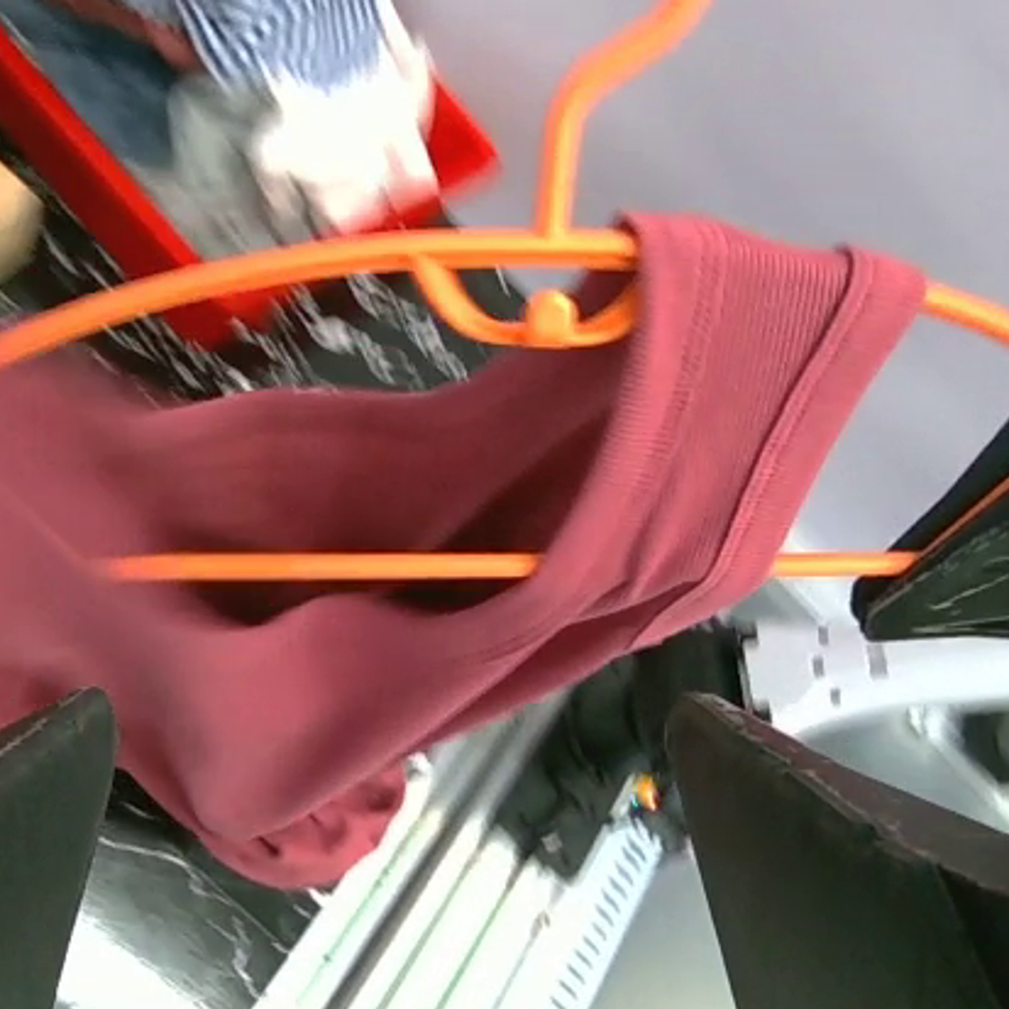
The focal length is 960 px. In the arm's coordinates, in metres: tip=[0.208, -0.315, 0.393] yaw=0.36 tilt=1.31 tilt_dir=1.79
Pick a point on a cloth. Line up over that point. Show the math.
Cloth: at (655, 458)
Where the gripper would land: (37, 910)
Offset right in the picture: about 0.079 m
Offset up in the picture: about 0.081 m
Picture right, in the arm's axes = (cos(yaw), sin(yaw)) = (cos(0.36), sin(0.36)) = (0.936, 0.352)
Picture up, in the arm's axes = (-sin(yaw), cos(yaw)) = (-0.352, 0.936)
Move = offset right * picture right + offset up * picture up = 0.079 * (0.936, 0.352) + 0.081 * (-0.352, 0.936) = (0.045, 0.104) m
Goal = tip + move = (0.208, -0.315) + (0.045, 0.104) = (0.253, -0.211) m
Distance to move = sqrt(0.045^2 + 0.104^2) = 0.113 m
Lined up before moving (within 0.02 m)? 0.113 >= 0.02, so no
